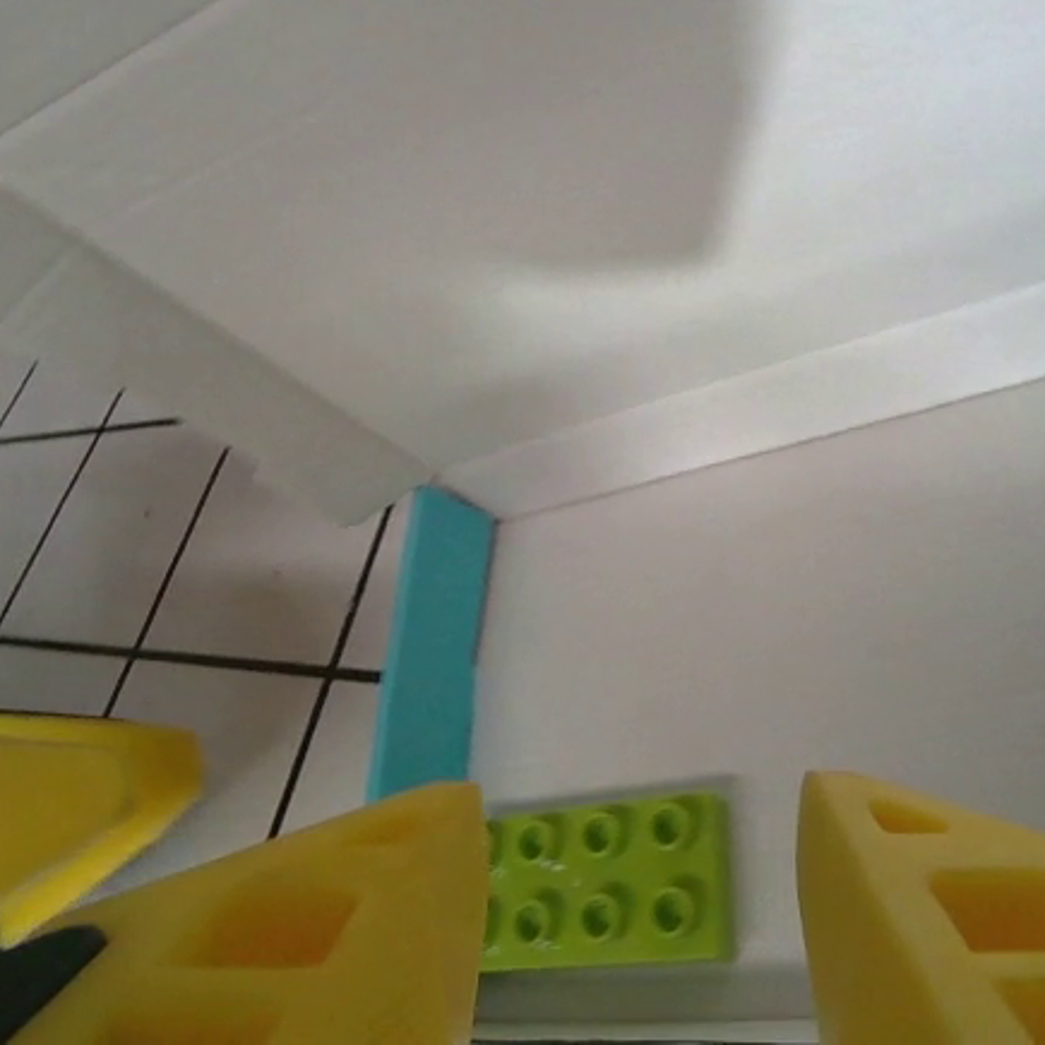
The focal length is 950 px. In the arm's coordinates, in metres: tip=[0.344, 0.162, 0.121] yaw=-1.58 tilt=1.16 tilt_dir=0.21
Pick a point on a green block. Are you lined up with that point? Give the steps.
Green block: at (613, 882)
Where the gripper would land, going straight down: (915, 985)
Offset right in the image ~ -0.055 m
Offset up in the image ~ 0.023 m
Image right, in the arm's axes = (cos(yaw), sin(yaw)) = (cos(-1.58), sin(-1.58)) = (-0.009, -1.000)
Image up, in the arm's axes = (-sin(yaw), cos(yaw)) = (1.000, -0.009)
Move = offset right * image right + offset up * image up = -0.055 * (-0.009, -1.000) + 0.023 * (1.000, -0.009) = (0.023, 0.055) m
Goal = tip + move = (0.344, 0.162) + (0.023, 0.055) = (0.367, 0.217) m
Length of the move = sqrt(0.023**2 + 0.055**2) = 0.060 m
Lined up (within 0.02 m)? 0.060 >= 0.02, so no
